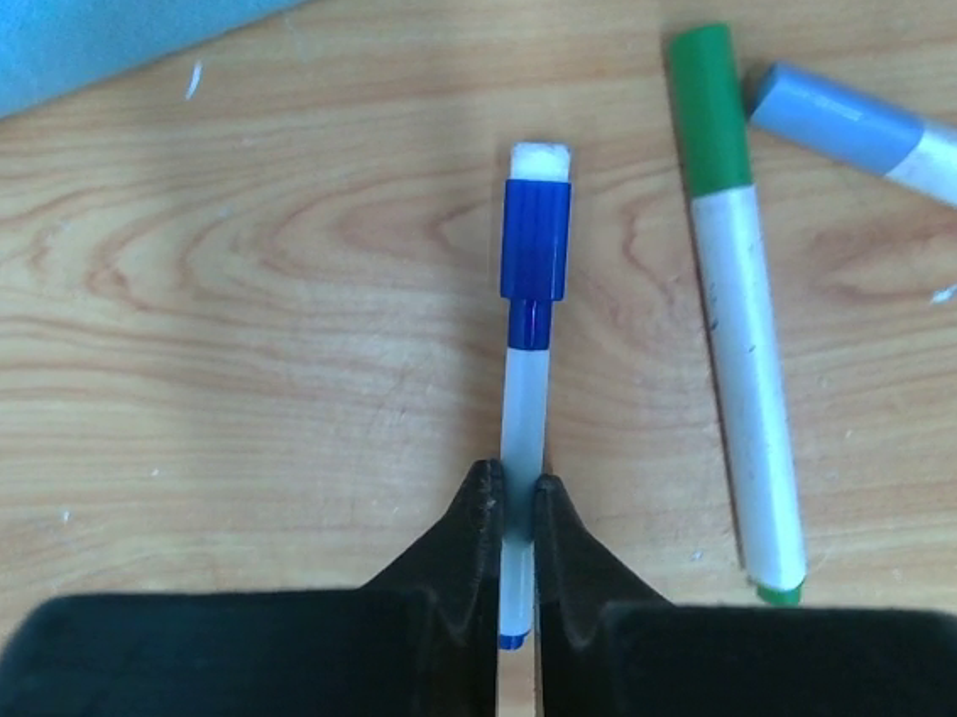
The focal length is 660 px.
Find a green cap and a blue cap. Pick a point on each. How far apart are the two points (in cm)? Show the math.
Green cap: pixel (707, 102), depth ≈ 12.5 cm
Blue cap: pixel (864, 132), depth ≈ 12.5 cm
Difference across the image ≈ 3.1 cm
Depth difference = 12.5 − 12.5 = 0.0 cm
Straight-line distance = √(difference across the image² + depth difference²) = √(3.1² + 0.0²) = 3.1 cm
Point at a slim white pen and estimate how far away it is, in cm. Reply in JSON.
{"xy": [538, 186], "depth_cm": 12.5}
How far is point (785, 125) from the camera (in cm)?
12.8
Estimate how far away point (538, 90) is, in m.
0.13
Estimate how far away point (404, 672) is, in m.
0.04
